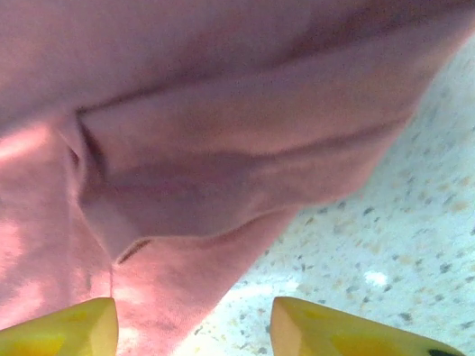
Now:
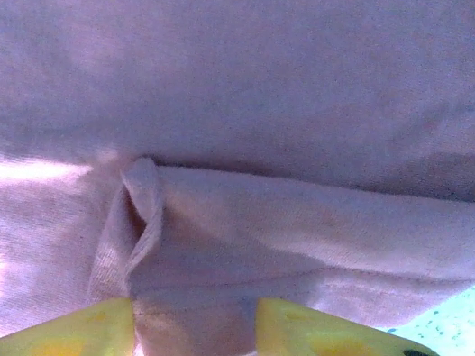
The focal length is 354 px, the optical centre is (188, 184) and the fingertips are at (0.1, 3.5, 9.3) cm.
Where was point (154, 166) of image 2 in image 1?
[77, 116]
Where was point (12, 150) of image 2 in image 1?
out of view
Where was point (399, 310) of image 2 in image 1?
[335, 177]
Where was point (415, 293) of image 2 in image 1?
[339, 155]
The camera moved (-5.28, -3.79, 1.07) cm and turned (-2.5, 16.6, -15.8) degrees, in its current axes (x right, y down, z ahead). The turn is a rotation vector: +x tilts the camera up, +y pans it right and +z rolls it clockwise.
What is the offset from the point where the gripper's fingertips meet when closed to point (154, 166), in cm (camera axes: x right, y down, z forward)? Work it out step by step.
In image 1: (77, 116)
Lens distortion: small
With the camera's turn undone = (77, 116) rotated by (2.5, -16.6, 15.8) degrees = (-21, 42)
Disparity in x = -21 − 154 = -175 px
Pixels from centre = -21 − 188 = -209 px
Depth = (focal length × move right − pixels from centre × move ahead) / disparity = (354 × (-5.28) − (-209) × 1.07) / (-175) = (-1869.12 − (-223.63)) / (-175) = -1645.49 / (-175) = 9.4 cm
Right of the camera = (x − centre x) × depth / focal length = (154 − 188) × 9.4 / 354 = -0.9 cm
Down from the camera = (y − centre y) × depth / focal length = (166 − 184) × 9.4 / 354 = -0.5 cm
Offset = (right, down, depth) − fingertips = (-0.9, -0.5, 9.4) − (0.1, 3.5, 9.3) = (-1.0, -4.0, 0.1) cm
Would the fingertips close on that exact spot? no
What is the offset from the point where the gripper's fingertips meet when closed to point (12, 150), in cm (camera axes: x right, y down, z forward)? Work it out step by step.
In image 1: out of view, so can't triangulate
Estimated depth ≈ 10.0 cm
Right of the camera = (x − centre x) × depth / focal length = (12 − 188) × 10.0 / 354 = -5.0 cm
Down from the camera = (y − centre y) × depth / focal length = (150 − 184) × 10.0 / 354 = -1.0 cm
Offset = (right, down, depth) − fingertips = (-5.0, -1.0, 10.0) − (0.1, 3.5, 9.3) = (-5.1, -4.5, 0.7) cm
Would the fingertips close on that exact spot? no
